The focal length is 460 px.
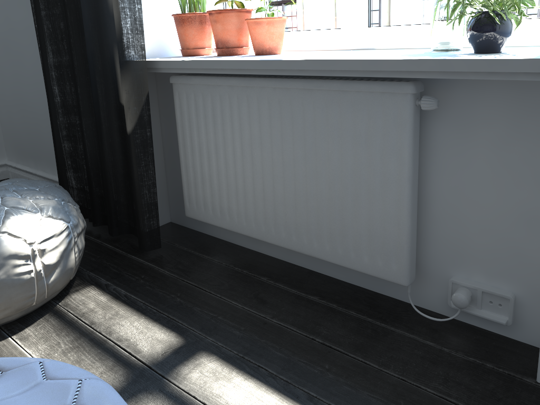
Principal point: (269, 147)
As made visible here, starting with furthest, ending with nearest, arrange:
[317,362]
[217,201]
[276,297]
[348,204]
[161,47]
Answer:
1. [161,47]
2. [217,201]
3. [276,297]
4. [348,204]
5. [317,362]

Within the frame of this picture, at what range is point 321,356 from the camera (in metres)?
1.25

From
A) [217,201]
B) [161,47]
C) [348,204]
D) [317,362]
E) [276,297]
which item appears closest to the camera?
[317,362]

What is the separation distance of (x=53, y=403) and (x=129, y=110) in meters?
1.21

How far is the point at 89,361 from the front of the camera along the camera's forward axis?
1270 mm

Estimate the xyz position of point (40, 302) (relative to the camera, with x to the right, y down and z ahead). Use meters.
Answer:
(-0.75, 0.51, 1.52)

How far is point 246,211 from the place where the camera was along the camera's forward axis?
172 cm

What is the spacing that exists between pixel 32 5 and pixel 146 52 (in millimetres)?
602

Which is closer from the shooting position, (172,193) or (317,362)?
(317,362)

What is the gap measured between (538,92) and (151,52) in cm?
150

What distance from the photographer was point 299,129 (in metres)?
1.48

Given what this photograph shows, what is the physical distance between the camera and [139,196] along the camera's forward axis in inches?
71.6

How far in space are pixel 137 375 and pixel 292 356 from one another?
41cm

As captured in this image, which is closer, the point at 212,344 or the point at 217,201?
the point at 212,344

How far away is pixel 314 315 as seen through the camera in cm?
142

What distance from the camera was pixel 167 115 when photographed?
2.05 meters

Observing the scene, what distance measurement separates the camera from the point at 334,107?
1378 mm

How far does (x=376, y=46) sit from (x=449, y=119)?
0.58 metres

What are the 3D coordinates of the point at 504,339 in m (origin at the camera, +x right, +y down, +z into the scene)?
(0.64, 0.53, 1.27)

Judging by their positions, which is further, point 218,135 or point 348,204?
point 218,135

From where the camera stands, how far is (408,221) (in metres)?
1.30

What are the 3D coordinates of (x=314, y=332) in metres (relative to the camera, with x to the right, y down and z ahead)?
(0.13, 0.54, 1.35)

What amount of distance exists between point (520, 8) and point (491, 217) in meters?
0.54
